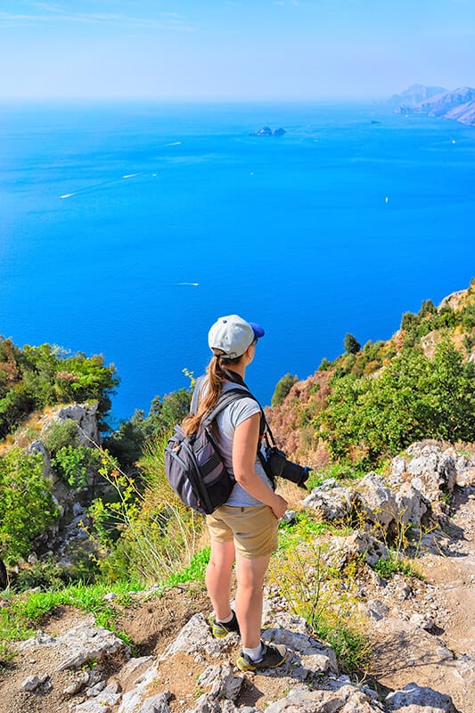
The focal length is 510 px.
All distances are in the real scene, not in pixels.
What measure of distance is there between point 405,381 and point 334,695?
7722 mm

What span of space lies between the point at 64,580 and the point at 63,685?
6694 millimetres

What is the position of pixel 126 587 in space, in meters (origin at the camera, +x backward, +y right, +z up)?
(-3.98, -0.86, -1.80)

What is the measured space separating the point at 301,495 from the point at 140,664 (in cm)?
306

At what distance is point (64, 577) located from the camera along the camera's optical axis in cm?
898

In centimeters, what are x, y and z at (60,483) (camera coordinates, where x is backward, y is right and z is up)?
(-1573, -543, -389)

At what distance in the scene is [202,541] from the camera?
15.3ft

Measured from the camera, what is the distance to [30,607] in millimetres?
3613

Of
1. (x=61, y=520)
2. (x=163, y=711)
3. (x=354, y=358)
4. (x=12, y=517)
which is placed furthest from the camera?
(x=354, y=358)

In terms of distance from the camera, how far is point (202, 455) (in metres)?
2.34

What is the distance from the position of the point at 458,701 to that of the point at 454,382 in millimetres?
7300

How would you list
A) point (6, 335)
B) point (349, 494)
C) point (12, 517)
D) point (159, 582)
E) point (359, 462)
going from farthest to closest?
1. point (6, 335)
2. point (12, 517)
3. point (359, 462)
4. point (349, 494)
5. point (159, 582)

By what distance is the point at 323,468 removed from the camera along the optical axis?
27.6ft

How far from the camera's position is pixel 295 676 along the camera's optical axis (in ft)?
8.38

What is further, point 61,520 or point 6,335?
point 6,335

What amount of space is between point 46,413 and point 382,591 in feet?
57.5

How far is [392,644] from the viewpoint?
131 inches

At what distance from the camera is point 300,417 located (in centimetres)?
2527

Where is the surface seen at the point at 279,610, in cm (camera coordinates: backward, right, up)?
(-329, 27, -163)

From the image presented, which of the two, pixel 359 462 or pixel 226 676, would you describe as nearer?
pixel 226 676

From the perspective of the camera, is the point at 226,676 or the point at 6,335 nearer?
the point at 226,676

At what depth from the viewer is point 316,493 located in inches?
201

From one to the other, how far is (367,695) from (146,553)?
248cm
